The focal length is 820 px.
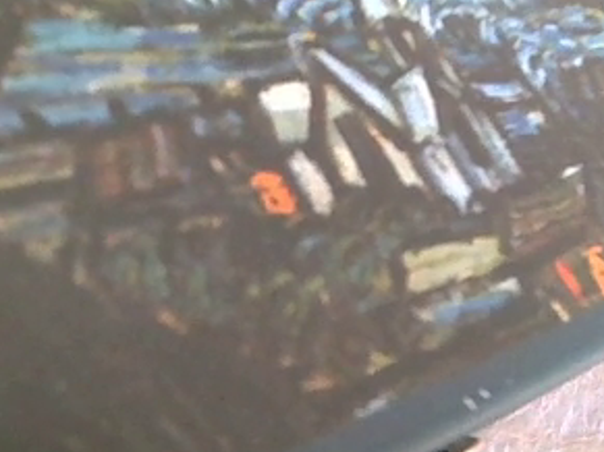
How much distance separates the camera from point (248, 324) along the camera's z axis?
62 millimetres

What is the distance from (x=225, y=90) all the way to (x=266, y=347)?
0.073ft

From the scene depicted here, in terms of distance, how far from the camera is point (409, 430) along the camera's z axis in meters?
0.065

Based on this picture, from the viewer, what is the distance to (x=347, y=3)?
80 mm

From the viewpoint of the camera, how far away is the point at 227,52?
0.233ft

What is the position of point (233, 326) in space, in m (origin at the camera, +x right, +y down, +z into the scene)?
(-0.005, 0.008, 0.062)

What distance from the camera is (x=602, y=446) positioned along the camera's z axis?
0.438 m

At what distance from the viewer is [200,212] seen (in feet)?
0.211

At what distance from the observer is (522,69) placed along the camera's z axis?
8.7 cm

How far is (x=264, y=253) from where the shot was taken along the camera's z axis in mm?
65

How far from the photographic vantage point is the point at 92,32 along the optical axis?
6.5 cm

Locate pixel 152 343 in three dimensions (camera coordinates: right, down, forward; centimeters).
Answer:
(-1.1, 0.9, 5.9)

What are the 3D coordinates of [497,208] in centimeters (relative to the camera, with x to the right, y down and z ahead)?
(1.8, -0.1, 7.7)
